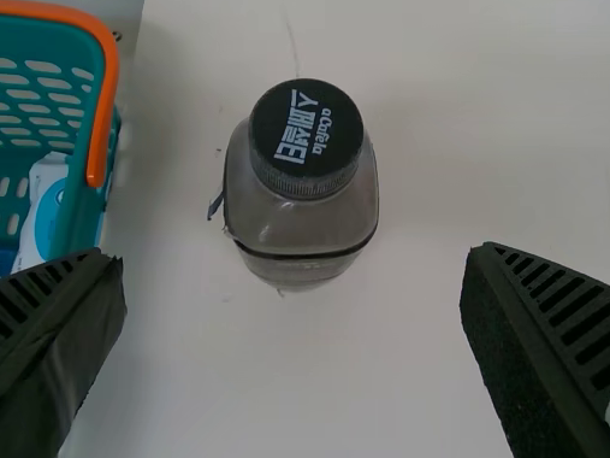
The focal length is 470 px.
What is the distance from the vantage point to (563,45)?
1.227ft

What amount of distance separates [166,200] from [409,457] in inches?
8.94

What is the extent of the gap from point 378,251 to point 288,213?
0.507 feet

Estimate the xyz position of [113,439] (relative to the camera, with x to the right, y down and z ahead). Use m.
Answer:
(-0.112, 0.124, 0.282)

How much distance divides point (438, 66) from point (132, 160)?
24.1 centimetres

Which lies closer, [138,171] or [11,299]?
[11,299]

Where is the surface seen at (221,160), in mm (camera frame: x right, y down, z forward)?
(-58, -48, 334)

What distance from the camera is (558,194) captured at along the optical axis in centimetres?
33.7

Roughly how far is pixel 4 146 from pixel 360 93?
1.129 ft

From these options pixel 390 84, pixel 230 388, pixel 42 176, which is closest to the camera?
pixel 230 388

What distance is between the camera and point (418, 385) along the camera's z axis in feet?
0.97

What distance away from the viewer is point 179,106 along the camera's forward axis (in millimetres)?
344

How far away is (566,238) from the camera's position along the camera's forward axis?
32.8 cm

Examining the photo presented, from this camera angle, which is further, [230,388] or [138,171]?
[138,171]

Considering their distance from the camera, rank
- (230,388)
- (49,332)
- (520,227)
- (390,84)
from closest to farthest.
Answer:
1. (49,332)
2. (230,388)
3. (520,227)
4. (390,84)

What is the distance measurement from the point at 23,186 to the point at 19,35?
7.47 inches

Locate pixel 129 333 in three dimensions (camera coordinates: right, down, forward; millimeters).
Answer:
(-110, 65, 299)

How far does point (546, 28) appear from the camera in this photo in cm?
37.8

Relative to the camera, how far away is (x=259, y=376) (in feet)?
0.97

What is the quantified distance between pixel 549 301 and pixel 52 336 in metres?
0.09

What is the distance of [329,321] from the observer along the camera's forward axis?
306 millimetres

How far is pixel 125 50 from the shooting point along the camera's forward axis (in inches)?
18.61

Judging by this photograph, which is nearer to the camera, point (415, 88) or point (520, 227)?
point (520, 227)
